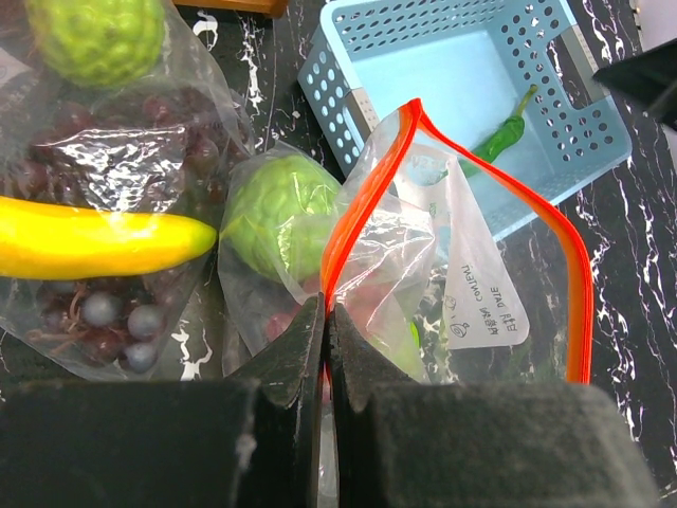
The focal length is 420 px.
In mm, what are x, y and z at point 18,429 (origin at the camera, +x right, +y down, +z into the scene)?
(-24, 13, 31)

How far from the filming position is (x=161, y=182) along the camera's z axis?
221 millimetres

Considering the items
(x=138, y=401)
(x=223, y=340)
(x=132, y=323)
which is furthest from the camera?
(x=223, y=340)

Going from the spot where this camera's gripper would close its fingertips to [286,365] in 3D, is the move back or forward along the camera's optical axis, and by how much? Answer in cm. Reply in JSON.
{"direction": "back", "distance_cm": 6.2}

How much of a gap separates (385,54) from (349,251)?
33.8 cm

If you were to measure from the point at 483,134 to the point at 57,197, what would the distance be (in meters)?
0.403

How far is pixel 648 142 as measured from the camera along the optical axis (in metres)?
0.592

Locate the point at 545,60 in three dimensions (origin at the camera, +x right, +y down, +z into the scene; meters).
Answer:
(0.228, -0.209, 0.437)

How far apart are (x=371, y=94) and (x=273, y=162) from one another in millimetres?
190

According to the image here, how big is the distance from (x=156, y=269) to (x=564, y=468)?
23.1cm

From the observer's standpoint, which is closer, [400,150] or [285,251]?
[400,150]

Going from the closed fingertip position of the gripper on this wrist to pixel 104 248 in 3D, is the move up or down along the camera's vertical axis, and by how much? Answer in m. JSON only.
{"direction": "up", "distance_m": 0.023}

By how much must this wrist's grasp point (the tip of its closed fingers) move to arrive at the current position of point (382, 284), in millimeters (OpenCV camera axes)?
(23, -8, 23)

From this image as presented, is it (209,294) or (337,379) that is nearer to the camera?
(337,379)

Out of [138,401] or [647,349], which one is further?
[647,349]

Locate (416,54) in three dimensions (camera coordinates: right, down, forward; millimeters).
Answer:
(89, -210, 429)

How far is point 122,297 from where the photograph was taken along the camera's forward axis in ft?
0.744

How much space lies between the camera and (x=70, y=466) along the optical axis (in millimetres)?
29

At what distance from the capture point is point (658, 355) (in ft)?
1.691

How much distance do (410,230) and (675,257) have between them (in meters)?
0.585

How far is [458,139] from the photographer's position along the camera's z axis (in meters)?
0.433

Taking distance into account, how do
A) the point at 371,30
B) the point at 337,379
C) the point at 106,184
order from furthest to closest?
the point at 371,30 > the point at 106,184 > the point at 337,379

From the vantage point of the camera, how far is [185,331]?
29.2 centimetres

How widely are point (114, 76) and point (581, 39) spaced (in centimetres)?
42.0

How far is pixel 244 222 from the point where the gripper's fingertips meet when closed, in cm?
10.9

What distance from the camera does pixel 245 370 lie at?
0.084 m

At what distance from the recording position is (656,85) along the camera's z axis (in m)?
0.325
